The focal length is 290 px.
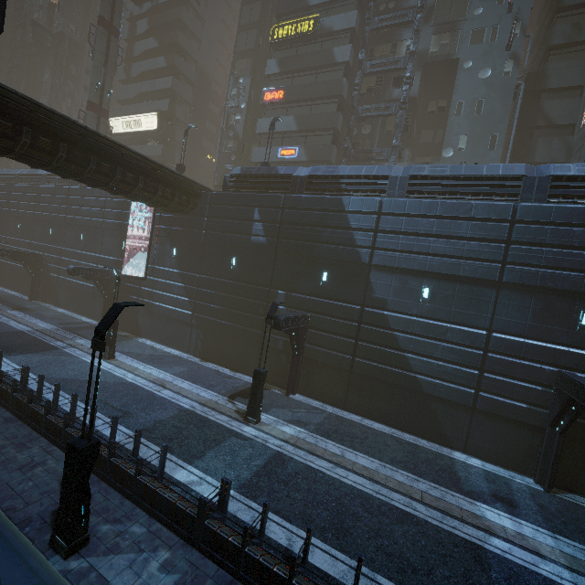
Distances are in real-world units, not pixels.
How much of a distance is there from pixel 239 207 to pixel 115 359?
492 inches

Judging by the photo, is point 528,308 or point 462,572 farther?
point 528,308

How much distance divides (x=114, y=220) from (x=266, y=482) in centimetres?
2493

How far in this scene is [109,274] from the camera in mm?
24375

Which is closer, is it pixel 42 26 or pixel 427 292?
pixel 427 292

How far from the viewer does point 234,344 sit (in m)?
19.9

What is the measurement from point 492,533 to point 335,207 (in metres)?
15.1

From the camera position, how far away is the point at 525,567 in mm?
8227

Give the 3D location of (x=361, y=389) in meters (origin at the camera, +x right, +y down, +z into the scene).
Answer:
(3.82, 5.38, 16.17)

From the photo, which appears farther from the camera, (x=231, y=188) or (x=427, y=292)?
(x=231, y=188)

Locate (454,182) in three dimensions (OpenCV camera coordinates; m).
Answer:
(8.15, -5.53, 14.69)

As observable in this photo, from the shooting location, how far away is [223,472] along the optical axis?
392 inches

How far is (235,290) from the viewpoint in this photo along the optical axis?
19734 millimetres

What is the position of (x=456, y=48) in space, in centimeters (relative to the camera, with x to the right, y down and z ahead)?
(1441, -2139, 2569)

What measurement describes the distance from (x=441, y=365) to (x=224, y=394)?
11.3 m

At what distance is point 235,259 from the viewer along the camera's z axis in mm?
19828

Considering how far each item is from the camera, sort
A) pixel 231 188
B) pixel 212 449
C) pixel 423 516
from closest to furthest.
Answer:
pixel 423 516 → pixel 212 449 → pixel 231 188

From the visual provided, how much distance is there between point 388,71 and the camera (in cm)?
2652

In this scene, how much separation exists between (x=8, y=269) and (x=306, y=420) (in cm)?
3921

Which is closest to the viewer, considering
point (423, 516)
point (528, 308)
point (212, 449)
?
point (423, 516)

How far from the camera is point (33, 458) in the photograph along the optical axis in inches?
359

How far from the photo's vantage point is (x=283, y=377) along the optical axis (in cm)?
1825

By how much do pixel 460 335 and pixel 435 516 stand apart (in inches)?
303
